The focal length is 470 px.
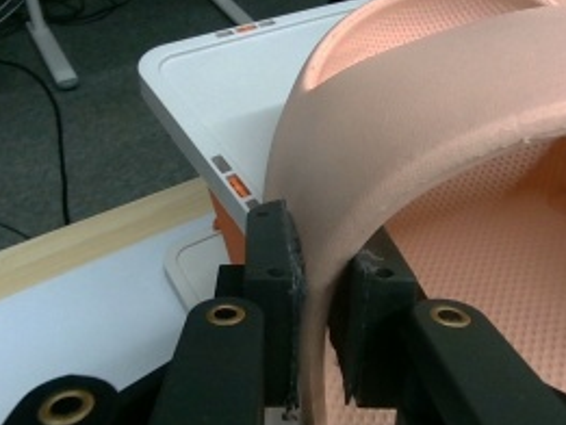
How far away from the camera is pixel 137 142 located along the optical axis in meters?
1.420

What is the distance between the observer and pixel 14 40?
1682 millimetres

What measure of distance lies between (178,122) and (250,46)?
0.240 feet

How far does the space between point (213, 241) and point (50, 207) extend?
40.82 inches

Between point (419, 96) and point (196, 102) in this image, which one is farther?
point (196, 102)

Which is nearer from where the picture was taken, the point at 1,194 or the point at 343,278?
the point at 343,278

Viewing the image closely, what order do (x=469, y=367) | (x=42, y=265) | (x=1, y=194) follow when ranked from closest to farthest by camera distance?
(x=469, y=367), (x=42, y=265), (x=1, y=194)

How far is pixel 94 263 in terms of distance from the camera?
34.4cm

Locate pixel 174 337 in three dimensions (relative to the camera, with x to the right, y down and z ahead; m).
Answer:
(-0.073, 0.084, 0.317)

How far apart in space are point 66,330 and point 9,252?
10.2 cm

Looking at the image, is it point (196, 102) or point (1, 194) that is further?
point (1, 194)

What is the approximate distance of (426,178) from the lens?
77mm

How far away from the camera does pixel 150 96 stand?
0.213 m

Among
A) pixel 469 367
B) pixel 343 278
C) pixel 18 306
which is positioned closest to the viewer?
pixel 469 367

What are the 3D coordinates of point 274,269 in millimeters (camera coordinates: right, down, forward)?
(-2, 10, 81)

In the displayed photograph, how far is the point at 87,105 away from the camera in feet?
4.913

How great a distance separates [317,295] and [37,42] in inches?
74.28

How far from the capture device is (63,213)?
1.223m

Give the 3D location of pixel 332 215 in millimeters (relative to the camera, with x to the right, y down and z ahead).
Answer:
(9, 1, 86)

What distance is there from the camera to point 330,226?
8.5cm

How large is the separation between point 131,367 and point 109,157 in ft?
3.855

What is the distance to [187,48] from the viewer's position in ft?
0.768
